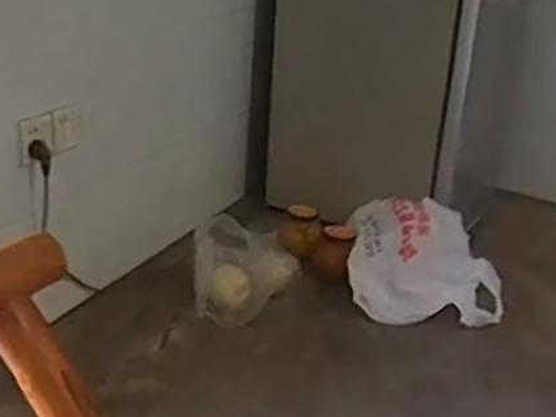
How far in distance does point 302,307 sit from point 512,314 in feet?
1.630

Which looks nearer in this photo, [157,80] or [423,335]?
[423,335]

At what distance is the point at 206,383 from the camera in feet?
5.235

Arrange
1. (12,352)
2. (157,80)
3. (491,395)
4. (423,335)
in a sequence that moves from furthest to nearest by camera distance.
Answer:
(157,80) > (423,335) > (491,395) > (12,352)

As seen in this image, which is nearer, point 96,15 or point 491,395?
point 491,395

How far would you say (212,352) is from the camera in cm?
169.1

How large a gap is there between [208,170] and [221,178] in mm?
49

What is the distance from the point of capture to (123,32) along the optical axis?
6.675 ft

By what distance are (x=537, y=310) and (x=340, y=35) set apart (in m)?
0.857

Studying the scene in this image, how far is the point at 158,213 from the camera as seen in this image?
7.043 feet

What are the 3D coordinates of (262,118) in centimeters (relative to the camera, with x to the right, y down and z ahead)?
(-4.5, -26.1, 230.8)

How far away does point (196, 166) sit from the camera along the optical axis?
2.195 meters

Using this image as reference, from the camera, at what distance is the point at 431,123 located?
6.740ft

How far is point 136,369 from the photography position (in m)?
1.572

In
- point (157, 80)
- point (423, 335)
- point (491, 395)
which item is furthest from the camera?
point (157, 80)

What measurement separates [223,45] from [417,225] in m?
0.729

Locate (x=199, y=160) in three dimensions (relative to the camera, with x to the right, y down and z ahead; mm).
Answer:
(-216, -133, 2194)

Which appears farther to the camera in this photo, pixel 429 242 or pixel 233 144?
pixel 233 144

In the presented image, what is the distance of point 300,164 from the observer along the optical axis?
232.3 cm

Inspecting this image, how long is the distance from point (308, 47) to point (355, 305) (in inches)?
28.30

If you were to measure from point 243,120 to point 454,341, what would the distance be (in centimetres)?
88.2

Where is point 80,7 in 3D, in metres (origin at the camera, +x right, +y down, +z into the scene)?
(-0.493, -0.503, 1.999)

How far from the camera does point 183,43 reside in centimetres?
209.4
